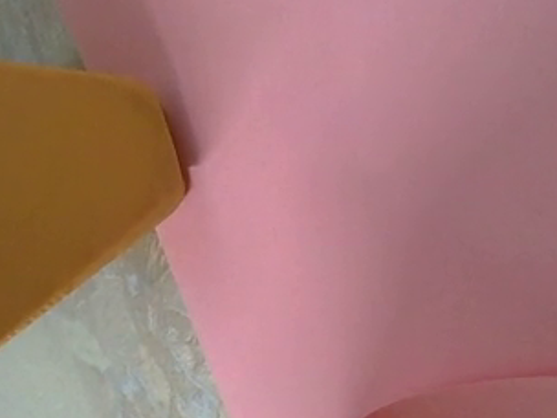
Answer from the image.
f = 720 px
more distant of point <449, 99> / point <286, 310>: Point <286, 310>
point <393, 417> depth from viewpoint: 3.1 inches
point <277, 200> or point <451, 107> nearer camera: Point <451, 107>
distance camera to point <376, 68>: 2.8 inches
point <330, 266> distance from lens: 3.3 inches
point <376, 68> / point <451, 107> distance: 0.4 inches
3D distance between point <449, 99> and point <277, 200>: 1.1 inches
